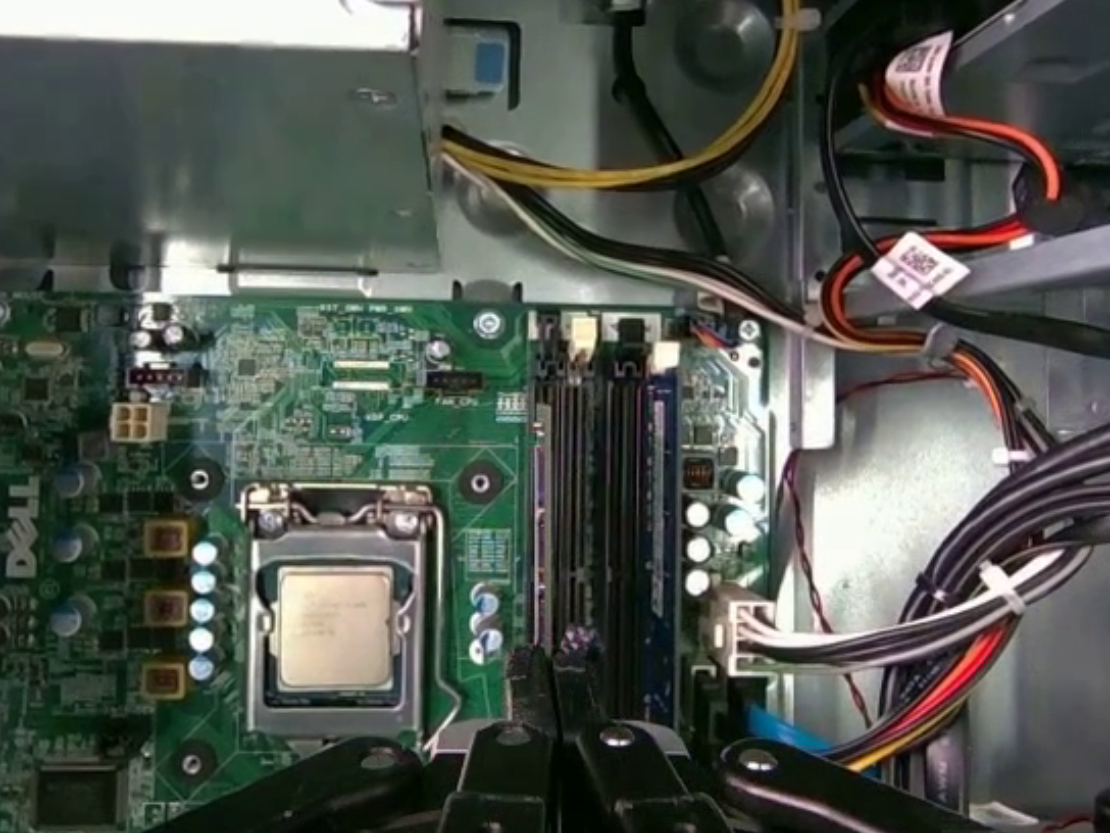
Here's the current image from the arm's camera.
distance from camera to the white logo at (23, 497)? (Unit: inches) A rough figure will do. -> ~8 in
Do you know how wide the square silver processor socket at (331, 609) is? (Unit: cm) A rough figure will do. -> ~3 cm
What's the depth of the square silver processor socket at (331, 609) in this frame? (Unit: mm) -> ~212 mm
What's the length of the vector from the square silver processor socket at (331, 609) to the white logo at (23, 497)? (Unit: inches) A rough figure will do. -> ~3 in
